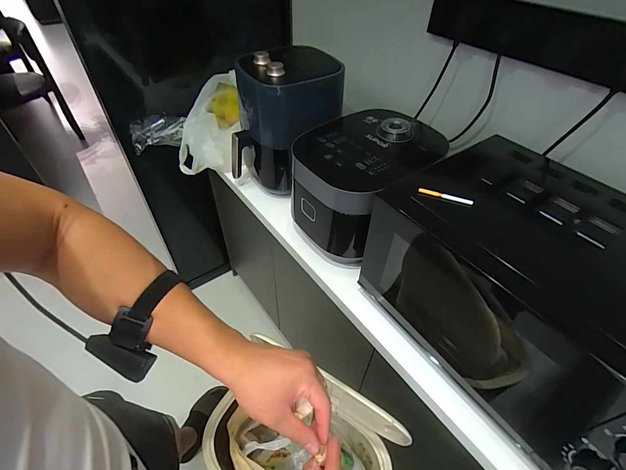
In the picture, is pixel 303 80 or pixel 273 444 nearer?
pixel 273 444

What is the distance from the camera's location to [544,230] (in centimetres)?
57.9

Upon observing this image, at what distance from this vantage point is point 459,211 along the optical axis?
614 millimetres

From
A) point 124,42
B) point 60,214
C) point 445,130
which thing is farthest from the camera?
point 124,42

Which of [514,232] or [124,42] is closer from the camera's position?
[514,232]

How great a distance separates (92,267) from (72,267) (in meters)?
0.017

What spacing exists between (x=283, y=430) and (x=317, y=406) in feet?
0.133

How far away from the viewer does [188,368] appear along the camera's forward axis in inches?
47.06

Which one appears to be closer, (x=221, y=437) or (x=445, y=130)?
(x=221, y=437)

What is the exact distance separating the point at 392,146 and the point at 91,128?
82.56 inches

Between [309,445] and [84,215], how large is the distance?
13.31 inches

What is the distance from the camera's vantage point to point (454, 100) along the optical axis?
0.729 m

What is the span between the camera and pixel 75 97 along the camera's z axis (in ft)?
7.284

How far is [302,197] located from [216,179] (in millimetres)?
402

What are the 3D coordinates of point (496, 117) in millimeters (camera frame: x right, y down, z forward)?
(387, -246, 685)

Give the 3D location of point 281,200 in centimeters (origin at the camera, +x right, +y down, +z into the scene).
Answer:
(-8.0, -8.7, 82.9)

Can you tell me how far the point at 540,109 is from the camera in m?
0.622

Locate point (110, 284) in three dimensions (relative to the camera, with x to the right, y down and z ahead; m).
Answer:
(-0.208, 0.051, 0.334)

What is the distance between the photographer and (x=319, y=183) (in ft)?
1.957

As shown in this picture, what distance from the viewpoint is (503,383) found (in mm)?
690

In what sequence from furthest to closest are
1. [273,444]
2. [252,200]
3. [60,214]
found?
[252,200], [273,444], [60,214]

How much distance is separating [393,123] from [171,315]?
1.855 ft

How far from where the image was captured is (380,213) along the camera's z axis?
585 millimetres
